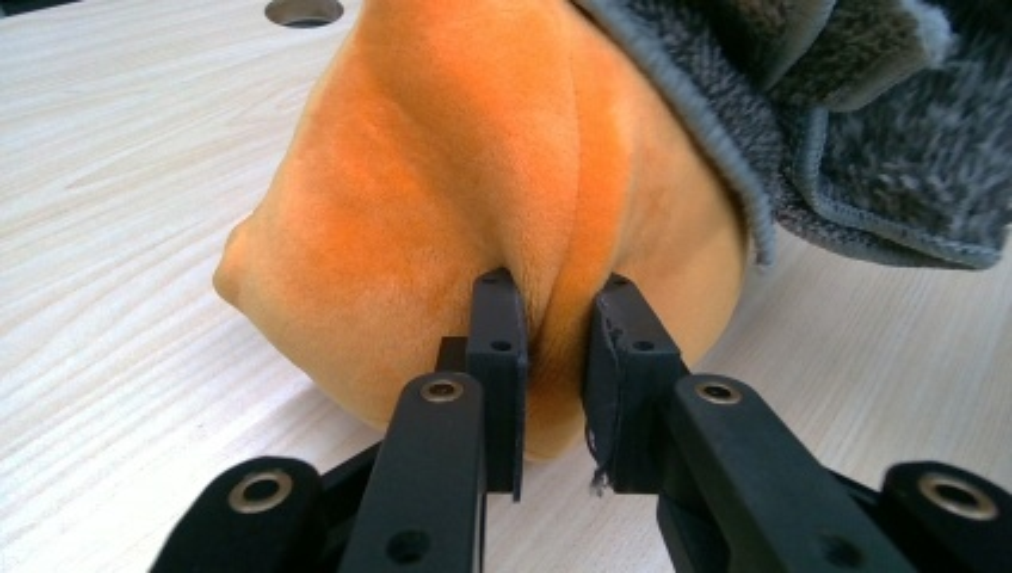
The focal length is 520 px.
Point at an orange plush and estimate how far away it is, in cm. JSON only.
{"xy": [492, 151], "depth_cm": 11.1}
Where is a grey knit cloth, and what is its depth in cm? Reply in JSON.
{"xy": [838, 99], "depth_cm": 12.5}
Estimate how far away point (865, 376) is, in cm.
20.1
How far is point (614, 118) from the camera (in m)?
0.111
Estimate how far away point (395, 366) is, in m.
0.114
